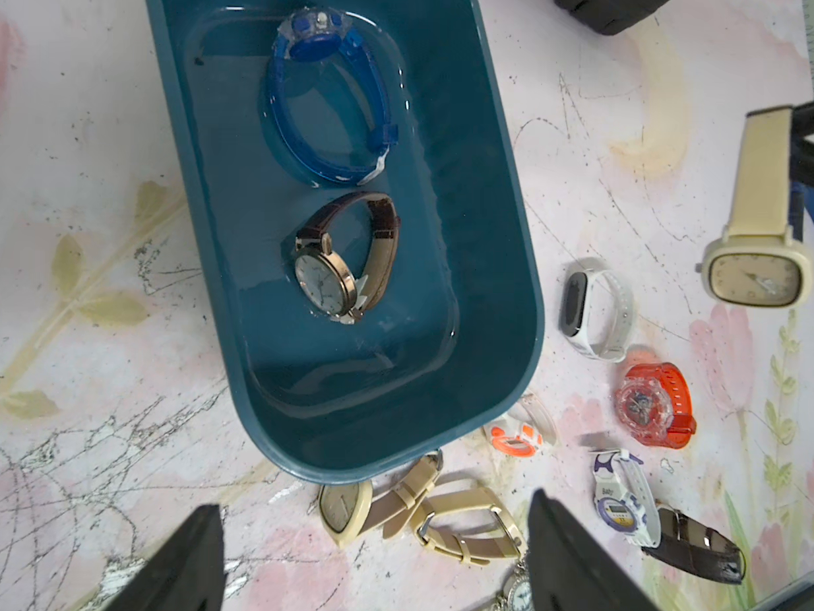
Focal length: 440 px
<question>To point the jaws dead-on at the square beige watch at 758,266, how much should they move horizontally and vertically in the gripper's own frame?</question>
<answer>Shift it 15 cm right and 2 cm up.</answer>
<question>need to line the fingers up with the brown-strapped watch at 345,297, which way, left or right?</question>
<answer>Left, no doubt.</answer>
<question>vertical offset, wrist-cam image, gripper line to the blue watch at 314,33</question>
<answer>It's 9 cm up.</answer>
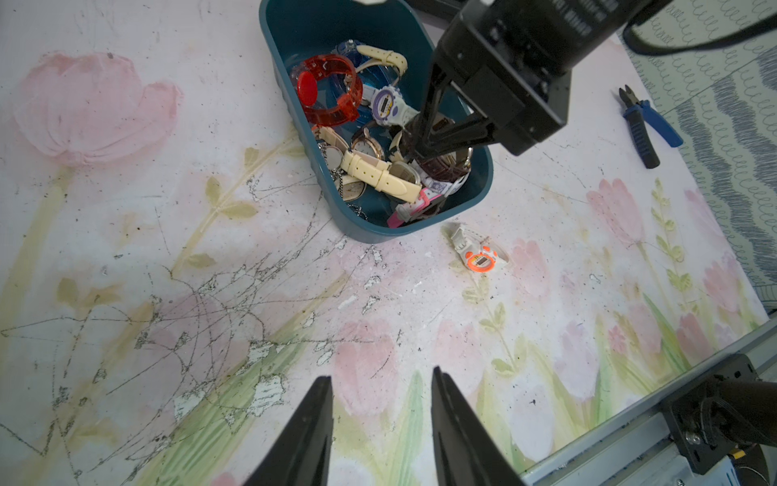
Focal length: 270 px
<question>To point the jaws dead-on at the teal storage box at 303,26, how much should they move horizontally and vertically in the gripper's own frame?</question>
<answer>Shift it 8 cm left and 14 cm up.</answer>
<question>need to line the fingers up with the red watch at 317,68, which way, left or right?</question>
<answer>Left, no doubt.</answer>
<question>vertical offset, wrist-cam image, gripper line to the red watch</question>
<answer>It's 11 cm up.</answer>
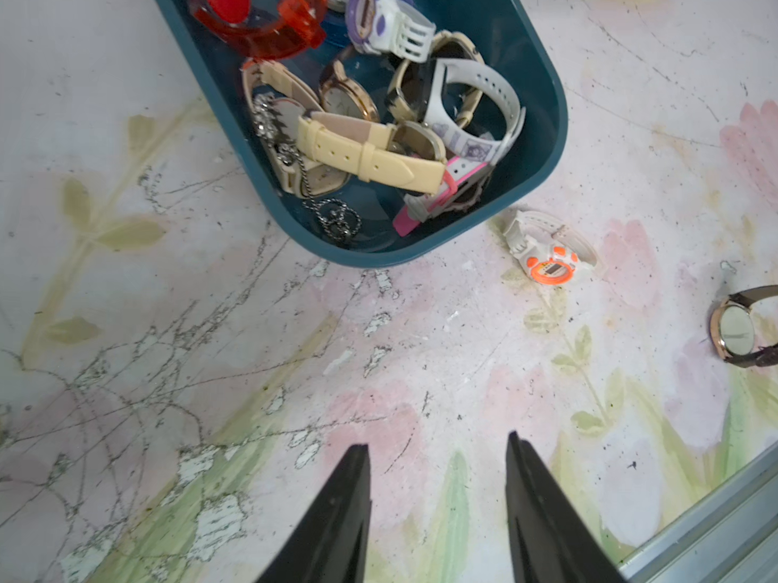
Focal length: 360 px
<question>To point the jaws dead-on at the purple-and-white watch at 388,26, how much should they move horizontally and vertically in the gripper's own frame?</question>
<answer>Shift it 2 cm left and 10 cm up.</answer>
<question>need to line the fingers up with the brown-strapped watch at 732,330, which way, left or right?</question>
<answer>Right, no doubt.</answer>
